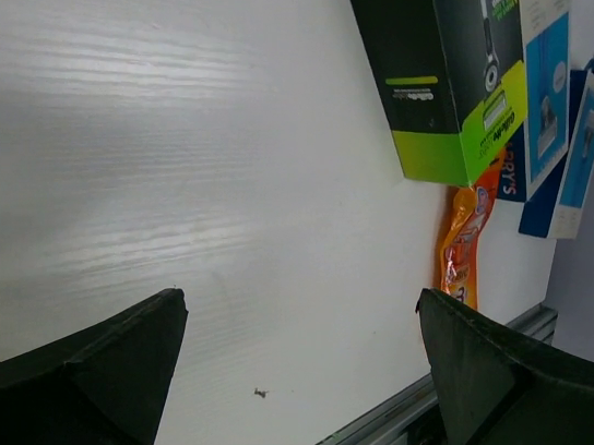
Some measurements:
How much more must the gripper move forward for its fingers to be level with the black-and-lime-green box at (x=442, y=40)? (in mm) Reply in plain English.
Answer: The approach depth from the fingertips to the black-and-lime-green box at (x=442, y=40) is about 153 millimeters.
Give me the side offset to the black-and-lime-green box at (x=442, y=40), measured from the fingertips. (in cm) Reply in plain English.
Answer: For the fingers to line up with the black-and-lime-green box at (x=442, y=40), the hand should shift 7.4 centimeters to the right.
